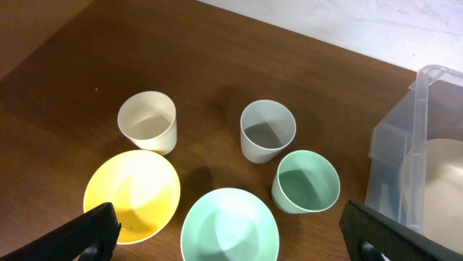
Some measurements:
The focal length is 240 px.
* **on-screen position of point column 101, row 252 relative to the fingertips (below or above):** below
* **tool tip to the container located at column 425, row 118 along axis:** 0.171 meters
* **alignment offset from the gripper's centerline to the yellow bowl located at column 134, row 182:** left by 0.146 meters, down by 0.152 meters
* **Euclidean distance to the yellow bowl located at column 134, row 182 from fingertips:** 0.298 meters
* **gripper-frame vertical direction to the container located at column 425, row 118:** down
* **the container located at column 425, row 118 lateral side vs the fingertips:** right
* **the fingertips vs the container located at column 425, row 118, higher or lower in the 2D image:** lower
